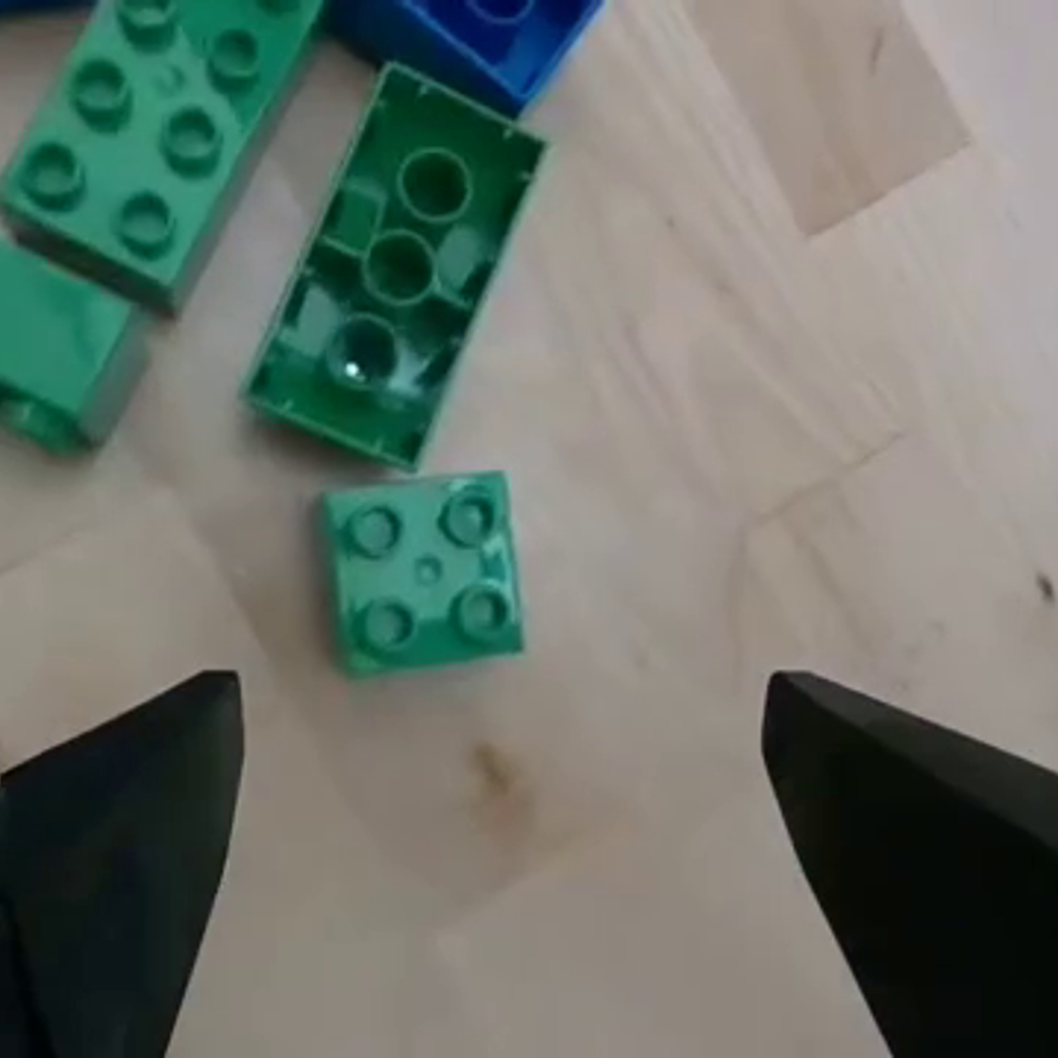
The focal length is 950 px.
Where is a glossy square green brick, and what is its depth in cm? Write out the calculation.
Position in the image: (421, 539)
Edge pixels: (332, 586), (516, 560)
Span in the image = sqrt((516 - 332)**2 + (586 - 560)**2) = 186 px
Physical span ~ 3.2 cm
Depth = focal length * physical span / span in the image = 950 * 3.2 / 186 = 16.3 cm
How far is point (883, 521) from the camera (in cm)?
20.1
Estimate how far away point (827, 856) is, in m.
0.092
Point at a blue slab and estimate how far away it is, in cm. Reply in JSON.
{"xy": [492, 48], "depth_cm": 16.9}
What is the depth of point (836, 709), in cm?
9.2
